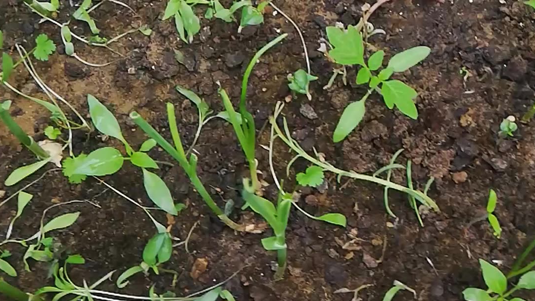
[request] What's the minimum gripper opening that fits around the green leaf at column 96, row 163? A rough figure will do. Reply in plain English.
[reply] The breadth of the green leaf at column 96, row 163 is about 1 cm.
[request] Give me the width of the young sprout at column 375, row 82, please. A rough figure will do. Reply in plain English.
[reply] From the image, the width of the young sprout at column 375, row 82 is estimated at 6 cm.
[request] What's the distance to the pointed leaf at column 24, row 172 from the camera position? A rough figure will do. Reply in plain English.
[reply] Measured from the camera, the pointed leaf at column 24, row 172 is 45 cm away.
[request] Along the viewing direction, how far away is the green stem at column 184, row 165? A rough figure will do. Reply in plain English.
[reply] From the viewpoint of this photo, the green stem at column 184, row 165 is 39 cm away.
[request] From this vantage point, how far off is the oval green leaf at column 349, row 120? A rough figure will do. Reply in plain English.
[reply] The distance from the camera to the oval green leaf at column 349, row 120 is 44 cm.
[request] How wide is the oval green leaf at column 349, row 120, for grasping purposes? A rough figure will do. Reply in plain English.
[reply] The real-world width of the oval green leaf at column 349, row 120 is close to 1 cm.
